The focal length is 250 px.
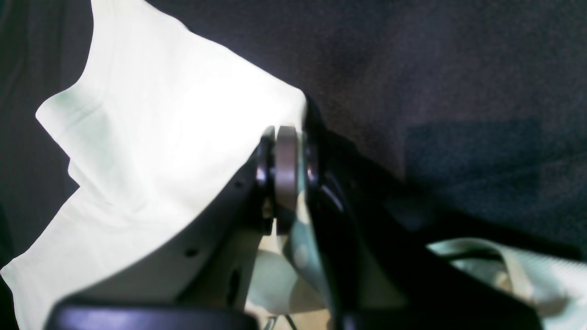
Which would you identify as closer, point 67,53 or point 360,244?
point 360,244

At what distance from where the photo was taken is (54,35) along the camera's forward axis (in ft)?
0.647

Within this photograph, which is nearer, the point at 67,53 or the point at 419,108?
the point at 419,108

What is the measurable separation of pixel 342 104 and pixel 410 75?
1.20 inches

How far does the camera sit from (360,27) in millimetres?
109

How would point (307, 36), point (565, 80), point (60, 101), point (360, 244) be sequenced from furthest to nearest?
1. point (60, 101)
2. point (307, 36)
3. point (565, 80)
4. point (360, 244)

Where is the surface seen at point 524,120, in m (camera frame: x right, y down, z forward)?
(0.085, -0.017, 0.092)

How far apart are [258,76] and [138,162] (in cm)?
10.3

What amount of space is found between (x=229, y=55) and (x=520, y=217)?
15.4 cm

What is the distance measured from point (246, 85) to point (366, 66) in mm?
61

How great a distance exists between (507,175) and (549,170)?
1.2 cm

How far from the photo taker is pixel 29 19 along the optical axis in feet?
0.684

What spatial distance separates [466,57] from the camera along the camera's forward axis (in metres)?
0.096

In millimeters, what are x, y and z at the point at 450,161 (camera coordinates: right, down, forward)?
(65, -2, 104)

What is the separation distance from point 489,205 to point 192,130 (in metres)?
0.150

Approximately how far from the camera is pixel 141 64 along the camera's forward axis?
16.4 centimetres

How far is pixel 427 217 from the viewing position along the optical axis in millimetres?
111

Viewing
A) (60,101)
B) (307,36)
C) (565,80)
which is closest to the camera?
(565,80)

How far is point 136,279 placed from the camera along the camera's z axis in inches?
1.96

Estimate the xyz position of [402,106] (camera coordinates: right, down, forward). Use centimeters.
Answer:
(4.7, -2.5, 10.8)

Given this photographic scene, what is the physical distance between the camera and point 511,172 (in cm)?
9.6

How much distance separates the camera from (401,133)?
0.110 meters

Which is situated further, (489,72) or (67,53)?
(67,53)
